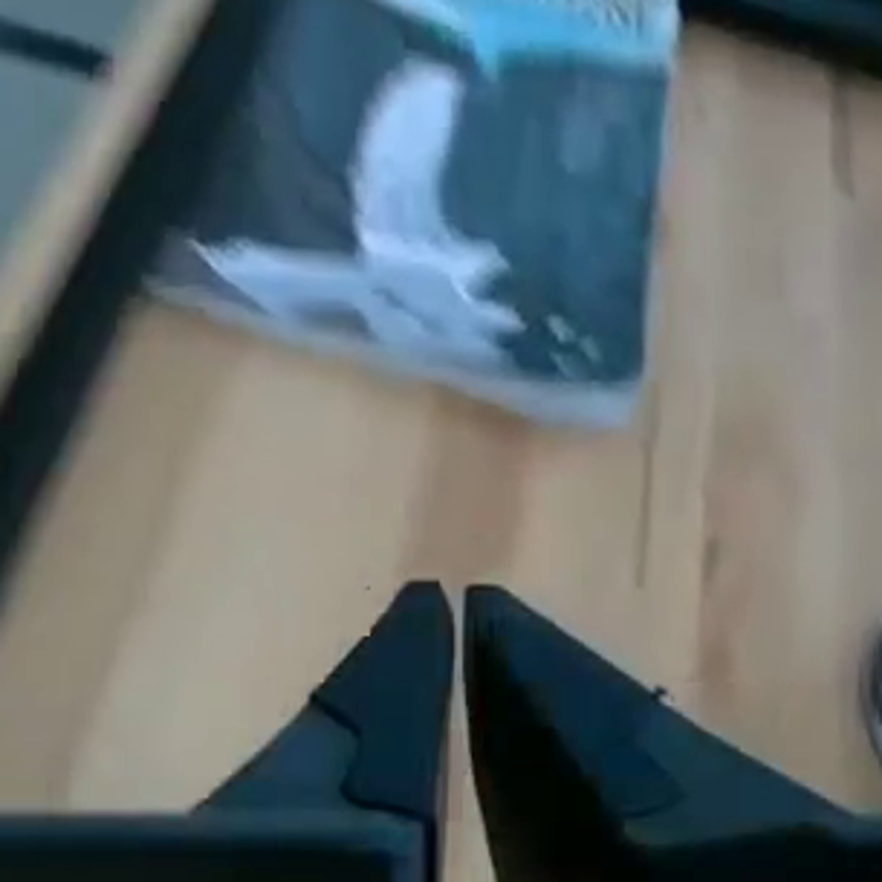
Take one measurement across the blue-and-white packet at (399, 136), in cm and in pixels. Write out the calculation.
Real size ~ 15.2 cm
Edge pixels: (250, 89), (653, 217)
Size in the image = sqrt((653 - 250)**2 + (217 - 89)**2) = 423 px
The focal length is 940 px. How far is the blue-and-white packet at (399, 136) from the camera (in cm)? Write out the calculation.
Distance from the camera = focal length * real size / size in the image = 940 * 15.2 / 423 = 33.8 cm
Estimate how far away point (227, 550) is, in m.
0.259
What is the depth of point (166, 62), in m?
0.323
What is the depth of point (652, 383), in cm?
31.1
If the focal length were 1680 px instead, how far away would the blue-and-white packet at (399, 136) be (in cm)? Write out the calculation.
Distance from the camera = focal length * real size / size in the image = 1680 * 15.2 / 423 = 60.4 cm
